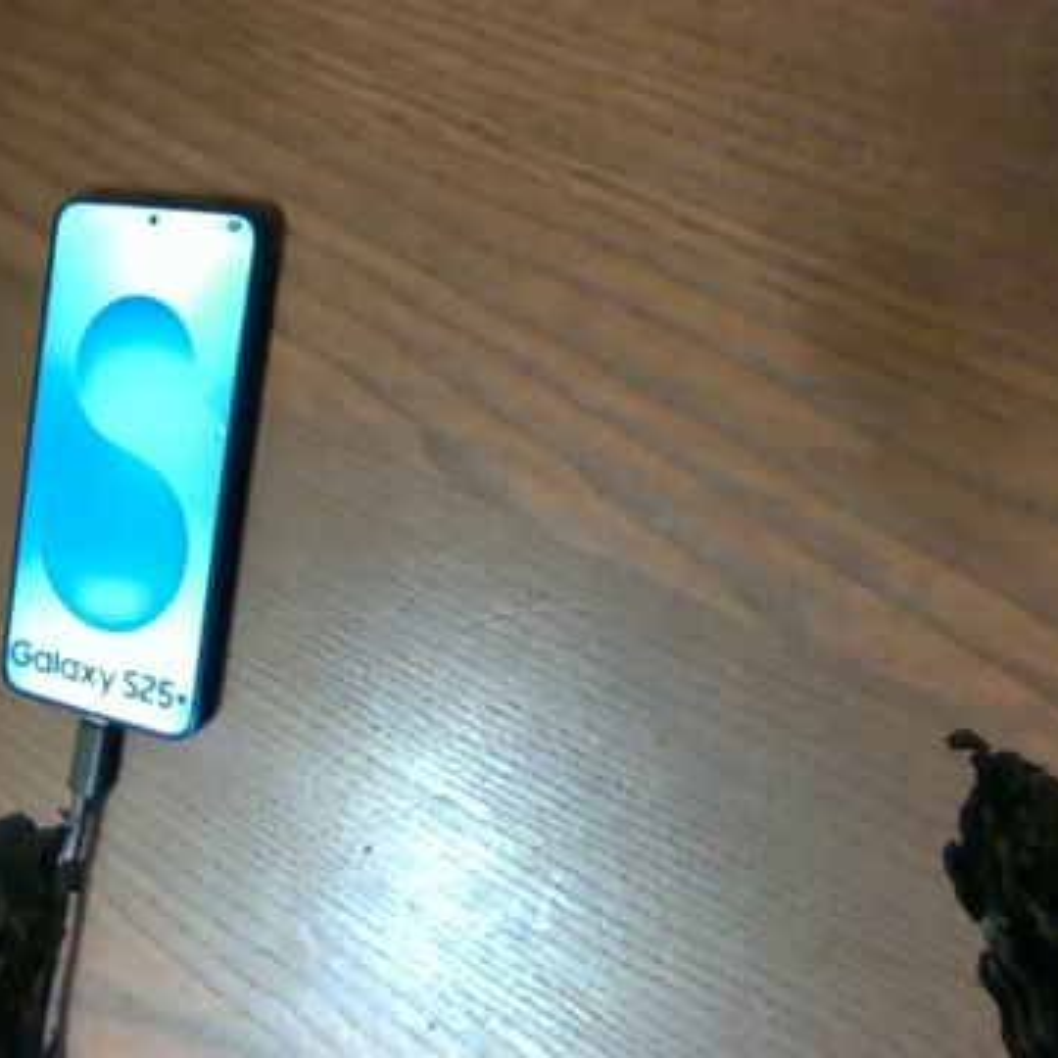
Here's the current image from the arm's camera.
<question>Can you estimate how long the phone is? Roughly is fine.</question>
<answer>about 16 cm</answer>
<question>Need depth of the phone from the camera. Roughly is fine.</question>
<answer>about 28 cm</answer>
